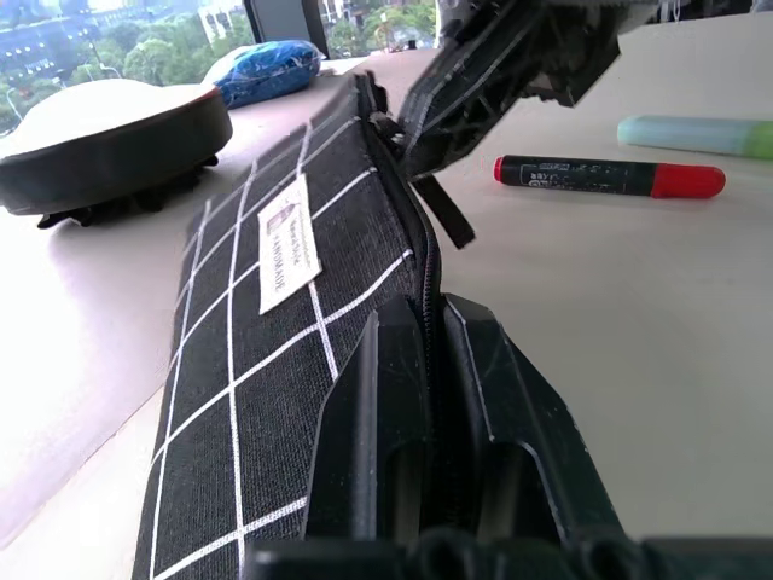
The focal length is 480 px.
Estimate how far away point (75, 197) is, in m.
0.34
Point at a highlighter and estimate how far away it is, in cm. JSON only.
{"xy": [739, 138], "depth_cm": 27.1}
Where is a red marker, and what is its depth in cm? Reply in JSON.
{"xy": [623, 178], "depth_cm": 26.1}
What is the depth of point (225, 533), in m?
0.11
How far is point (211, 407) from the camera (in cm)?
14.1
